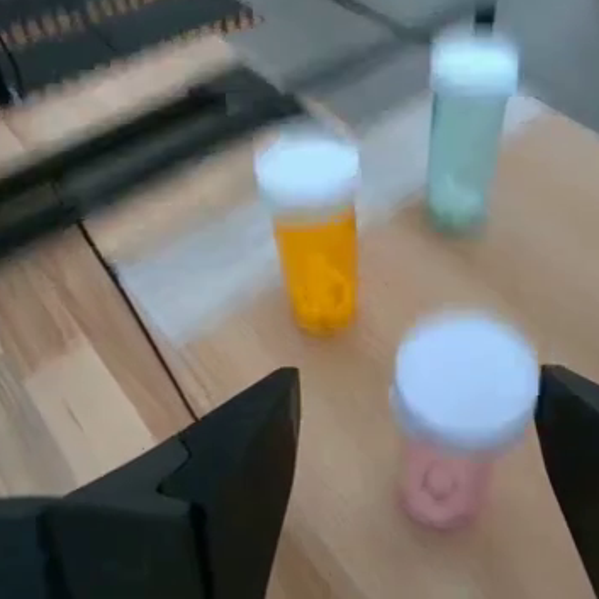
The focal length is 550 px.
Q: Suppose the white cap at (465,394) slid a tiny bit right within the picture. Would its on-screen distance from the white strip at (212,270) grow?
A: yes
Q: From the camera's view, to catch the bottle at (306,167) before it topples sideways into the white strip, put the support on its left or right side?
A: left
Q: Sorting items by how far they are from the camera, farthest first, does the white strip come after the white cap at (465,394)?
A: no
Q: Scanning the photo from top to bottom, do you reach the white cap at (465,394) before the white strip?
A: no
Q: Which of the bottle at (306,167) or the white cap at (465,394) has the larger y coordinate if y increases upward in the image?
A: the bottle
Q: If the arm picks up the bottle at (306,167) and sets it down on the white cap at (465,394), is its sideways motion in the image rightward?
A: yes
